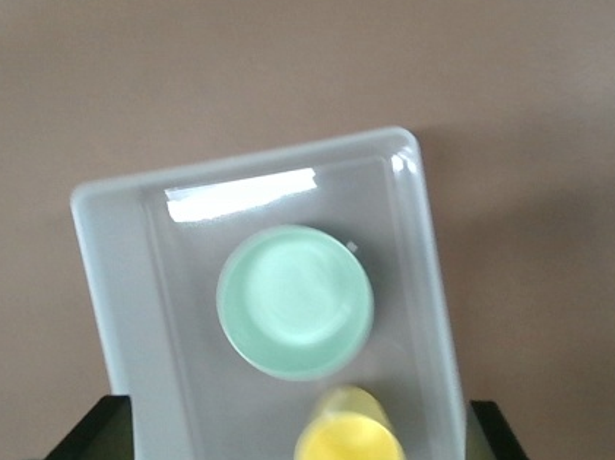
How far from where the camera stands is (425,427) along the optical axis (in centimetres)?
49.8

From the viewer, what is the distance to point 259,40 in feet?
1.572

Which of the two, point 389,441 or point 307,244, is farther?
point 307,244

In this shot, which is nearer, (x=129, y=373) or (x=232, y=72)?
(x=129, y=373)

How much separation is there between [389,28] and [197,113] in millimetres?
178

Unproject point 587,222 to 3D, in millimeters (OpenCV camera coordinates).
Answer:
(239, -6, 469)

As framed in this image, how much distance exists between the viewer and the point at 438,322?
15.54 inches

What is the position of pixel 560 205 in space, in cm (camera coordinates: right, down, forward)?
(21.5, -2.1, 47.0)

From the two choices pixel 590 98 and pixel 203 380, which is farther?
pixel 203 380

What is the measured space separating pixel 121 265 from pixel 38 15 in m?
0.234

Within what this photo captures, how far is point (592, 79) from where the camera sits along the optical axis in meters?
0.459

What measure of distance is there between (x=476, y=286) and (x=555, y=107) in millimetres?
166

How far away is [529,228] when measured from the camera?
0.474 meters

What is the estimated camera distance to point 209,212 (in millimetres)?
495

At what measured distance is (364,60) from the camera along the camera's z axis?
473 millimetres

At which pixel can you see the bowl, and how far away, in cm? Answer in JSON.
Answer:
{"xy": [297, 304], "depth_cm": 49.6}

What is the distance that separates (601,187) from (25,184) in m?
0.498

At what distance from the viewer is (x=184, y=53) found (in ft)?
1.592
